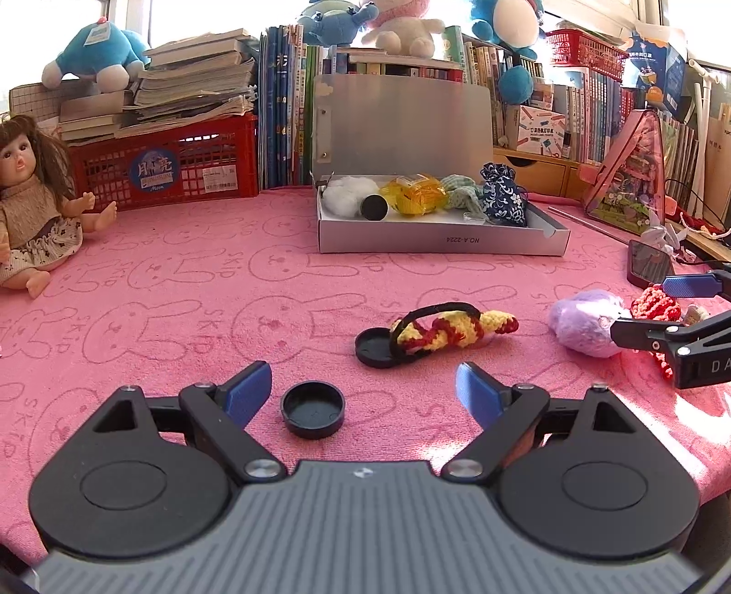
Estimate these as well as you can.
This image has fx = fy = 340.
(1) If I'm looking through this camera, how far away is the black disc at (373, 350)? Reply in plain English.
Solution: The distance from the camera to the black disc at (373, 350) is 22.0 cm.
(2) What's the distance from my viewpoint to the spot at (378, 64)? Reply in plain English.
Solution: From the lens, the spot at (378, 64) is about 51.0 cm away.
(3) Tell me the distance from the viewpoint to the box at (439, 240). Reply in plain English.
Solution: Relative to the camera, the box at (439, 240) sits at a depth of 34.7 cm.
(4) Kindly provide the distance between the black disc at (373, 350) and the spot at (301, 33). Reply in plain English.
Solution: A straight line from the black disc at (373, 350) to the spot at (301, 33) would be 51.9 cm long.
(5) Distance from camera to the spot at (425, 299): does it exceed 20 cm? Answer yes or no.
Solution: Yes
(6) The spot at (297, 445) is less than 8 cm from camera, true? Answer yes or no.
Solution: No
